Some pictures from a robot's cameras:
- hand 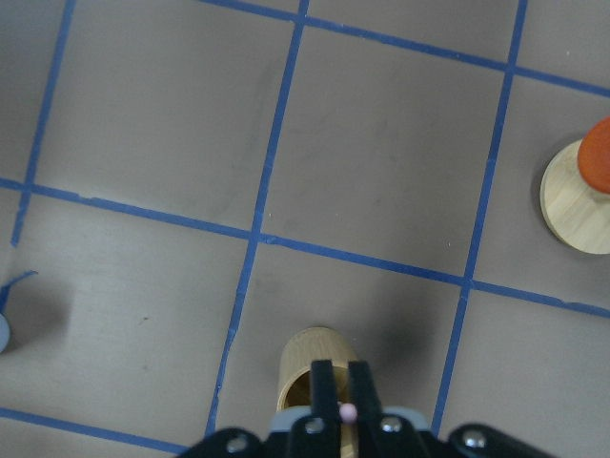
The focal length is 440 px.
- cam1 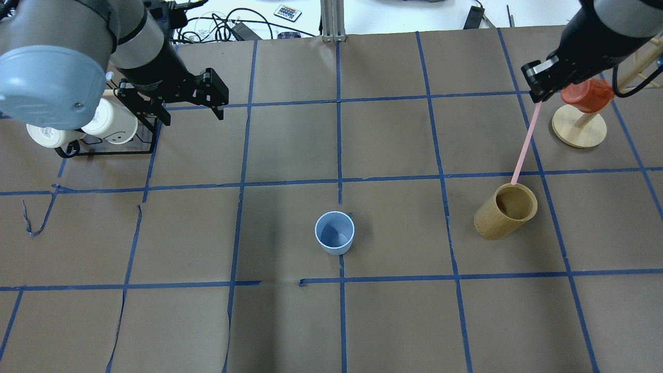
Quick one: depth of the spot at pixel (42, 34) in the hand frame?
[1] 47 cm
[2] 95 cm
1
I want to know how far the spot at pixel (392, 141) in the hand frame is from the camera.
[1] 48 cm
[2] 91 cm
1
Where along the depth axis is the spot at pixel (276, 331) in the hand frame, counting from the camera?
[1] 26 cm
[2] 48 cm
2
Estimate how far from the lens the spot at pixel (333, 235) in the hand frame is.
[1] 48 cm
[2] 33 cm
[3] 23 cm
1
